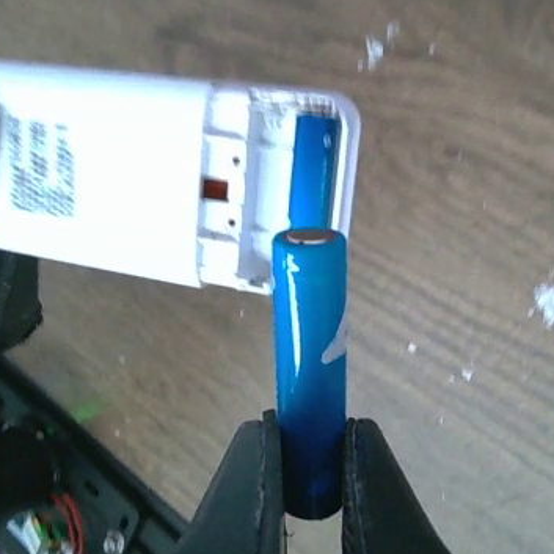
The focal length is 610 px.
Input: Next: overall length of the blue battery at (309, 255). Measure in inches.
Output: 1.7
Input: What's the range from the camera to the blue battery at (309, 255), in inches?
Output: 3.1
